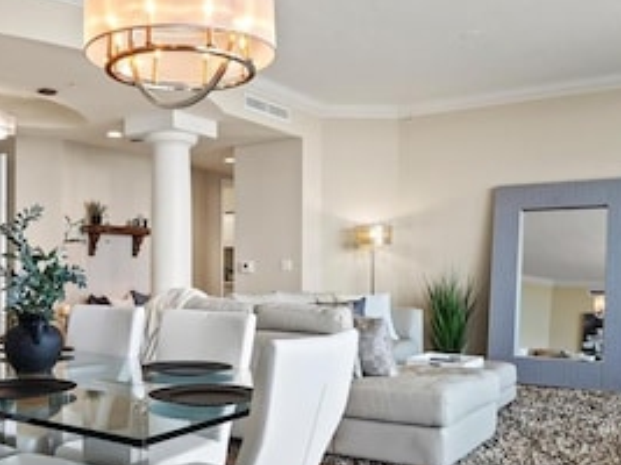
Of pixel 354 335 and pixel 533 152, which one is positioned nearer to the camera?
pixel 354 335

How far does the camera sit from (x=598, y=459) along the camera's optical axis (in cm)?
408

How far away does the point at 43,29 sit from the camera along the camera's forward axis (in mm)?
4459

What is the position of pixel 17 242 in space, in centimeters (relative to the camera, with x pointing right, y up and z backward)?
(-112, -4, -264)

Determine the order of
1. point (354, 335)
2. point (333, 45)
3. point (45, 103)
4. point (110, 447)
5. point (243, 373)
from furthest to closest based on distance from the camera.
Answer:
point (45, 103) > point (333, 45) > point (243, 373) > point (110, 447) > point (354, 335)

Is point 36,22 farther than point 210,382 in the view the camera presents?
Yes

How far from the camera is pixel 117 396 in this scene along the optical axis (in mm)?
2328

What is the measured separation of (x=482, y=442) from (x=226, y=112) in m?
3.59

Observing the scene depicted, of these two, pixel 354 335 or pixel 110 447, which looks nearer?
pixel 354 335

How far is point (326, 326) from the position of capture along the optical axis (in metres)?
3.94

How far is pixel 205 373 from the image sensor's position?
273 cm

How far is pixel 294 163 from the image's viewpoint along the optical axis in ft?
25.2

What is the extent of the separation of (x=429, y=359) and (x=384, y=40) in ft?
8.23

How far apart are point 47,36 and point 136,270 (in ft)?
14.5

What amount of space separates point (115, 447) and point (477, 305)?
5.62m

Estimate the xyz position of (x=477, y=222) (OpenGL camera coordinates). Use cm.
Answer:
(169, 9, -761)

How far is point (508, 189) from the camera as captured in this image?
7.37m

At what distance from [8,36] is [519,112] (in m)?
5.01

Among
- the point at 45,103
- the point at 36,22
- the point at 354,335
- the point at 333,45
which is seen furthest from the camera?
the point at 45,103

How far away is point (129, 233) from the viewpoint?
8060mm

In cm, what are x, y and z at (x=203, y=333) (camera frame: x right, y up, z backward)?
(-49, -46, -319)

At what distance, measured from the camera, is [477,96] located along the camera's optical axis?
7.58 m

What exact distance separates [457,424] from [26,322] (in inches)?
91.8
